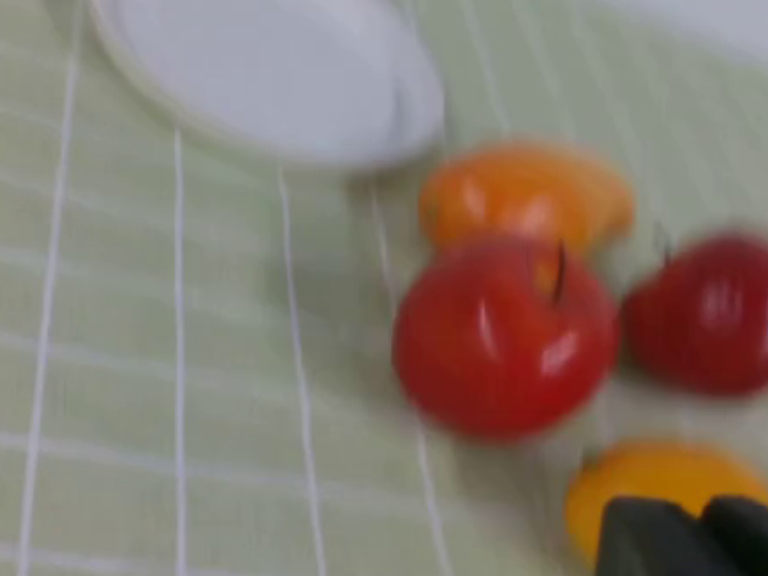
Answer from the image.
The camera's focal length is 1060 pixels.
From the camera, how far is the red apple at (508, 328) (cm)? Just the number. 35.9
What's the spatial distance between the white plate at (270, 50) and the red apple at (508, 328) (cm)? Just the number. 23.3
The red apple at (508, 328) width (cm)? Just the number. 7.8
